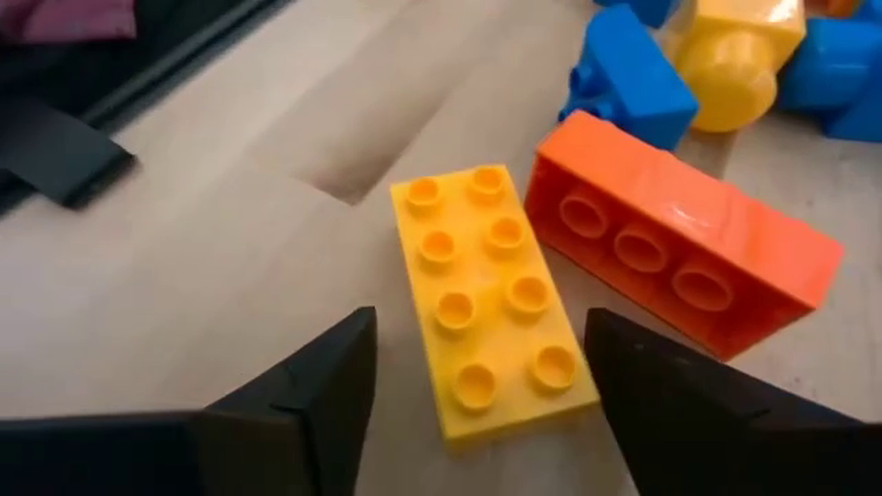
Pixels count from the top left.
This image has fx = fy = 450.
- To keep the orange brick at (682, 248) from colliding with the yellow brick at (492, 302), which sideways direction in the image should it not be moved, left or right?
- left
- Of the right or left border of the picture, which does the orange brick at (682, 248) sit away from?
- left
